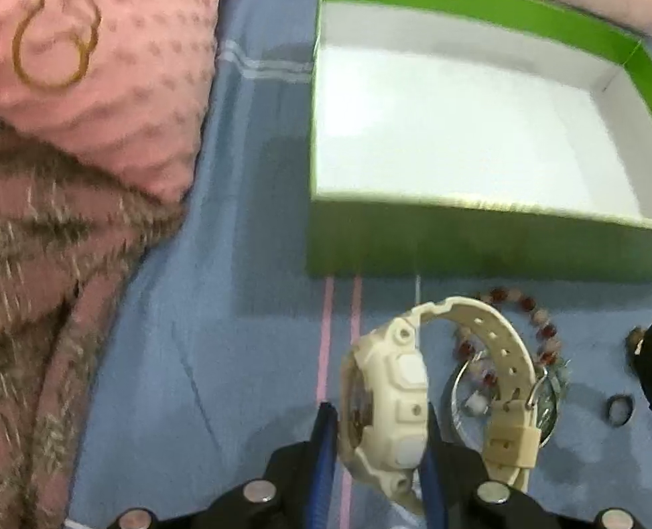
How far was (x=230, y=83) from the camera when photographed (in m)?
0.26

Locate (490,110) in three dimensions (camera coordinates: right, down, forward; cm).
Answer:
(11.7, -11.6, 27.1)

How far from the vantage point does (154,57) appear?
6.99 inches

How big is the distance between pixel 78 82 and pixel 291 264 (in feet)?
0.46

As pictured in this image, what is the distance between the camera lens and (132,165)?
0.609 feet

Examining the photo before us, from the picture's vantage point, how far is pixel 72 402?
0.522 feet

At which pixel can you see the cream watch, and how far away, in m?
(386,406), 0.091 m

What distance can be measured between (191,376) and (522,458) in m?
0.15

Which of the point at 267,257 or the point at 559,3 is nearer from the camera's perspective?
the point at 267,257

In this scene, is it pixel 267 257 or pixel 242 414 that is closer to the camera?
pixel 242 414

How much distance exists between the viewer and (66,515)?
0.487 feet

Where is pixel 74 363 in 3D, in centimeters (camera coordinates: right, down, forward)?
(-11.9, 4.2, 16.3)

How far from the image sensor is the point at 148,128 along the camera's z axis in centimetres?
18.2

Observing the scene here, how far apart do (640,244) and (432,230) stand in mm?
119

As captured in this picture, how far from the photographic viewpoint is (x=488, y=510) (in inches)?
2.45

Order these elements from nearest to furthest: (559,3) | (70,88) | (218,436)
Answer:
(70,88), (218,436), (559,3)

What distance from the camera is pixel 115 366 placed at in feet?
0.60

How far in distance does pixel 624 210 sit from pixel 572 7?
33.3 centimetres
